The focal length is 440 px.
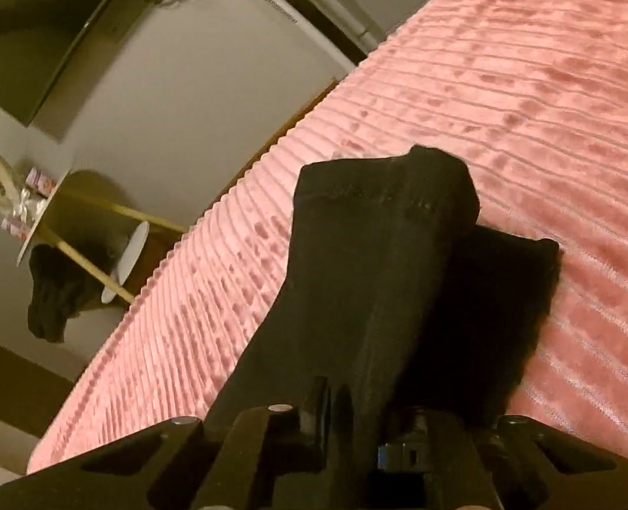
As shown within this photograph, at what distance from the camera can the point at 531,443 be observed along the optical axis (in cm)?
7.2

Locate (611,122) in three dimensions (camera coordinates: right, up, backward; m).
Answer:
(0.114, 0.054, -0.138)

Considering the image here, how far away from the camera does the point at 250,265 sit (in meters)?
0.304

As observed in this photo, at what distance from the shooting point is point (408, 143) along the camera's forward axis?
232 millimetres

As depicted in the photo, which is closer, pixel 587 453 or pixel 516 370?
pixel 587 453

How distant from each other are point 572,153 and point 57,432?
676mm

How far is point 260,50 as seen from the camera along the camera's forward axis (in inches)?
60.43

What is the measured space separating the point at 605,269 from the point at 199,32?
165.9 centimetres

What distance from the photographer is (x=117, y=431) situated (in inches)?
14.40

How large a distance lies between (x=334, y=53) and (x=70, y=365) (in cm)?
224.8

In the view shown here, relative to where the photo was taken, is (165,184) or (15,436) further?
(15,436)

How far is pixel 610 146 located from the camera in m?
0.133

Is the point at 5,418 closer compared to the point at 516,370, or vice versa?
the point at 516,370

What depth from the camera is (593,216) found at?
0.126m

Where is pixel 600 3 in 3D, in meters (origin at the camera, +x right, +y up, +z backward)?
(0.148, 0.140, -0.171)

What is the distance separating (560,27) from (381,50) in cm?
17.3

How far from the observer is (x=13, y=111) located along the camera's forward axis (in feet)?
4.547
